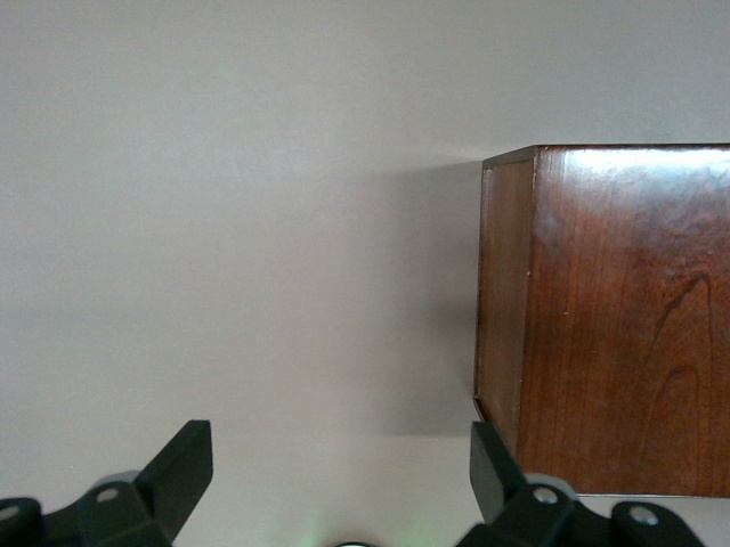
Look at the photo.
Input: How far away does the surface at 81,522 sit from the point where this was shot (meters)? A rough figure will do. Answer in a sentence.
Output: From where the picture was taken, the surface at 81,522 is about 0.10 m away.
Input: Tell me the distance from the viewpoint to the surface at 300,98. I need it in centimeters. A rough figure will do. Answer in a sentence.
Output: From the lens, the surface at 300,98 is about 58 cm away.
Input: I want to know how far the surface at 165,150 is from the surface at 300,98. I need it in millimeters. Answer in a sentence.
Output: Between the surface at 165,150 and the surface at 300,98, the distance is 198 mm.
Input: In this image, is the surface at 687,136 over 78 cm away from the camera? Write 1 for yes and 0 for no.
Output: 0
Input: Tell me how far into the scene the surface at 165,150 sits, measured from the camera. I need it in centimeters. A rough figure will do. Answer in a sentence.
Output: The surface at 165,150 lies at roughly 60 cm from the camera.
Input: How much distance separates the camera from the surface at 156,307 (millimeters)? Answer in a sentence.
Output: The surface at 156,307 is at a depth of 644 mm.
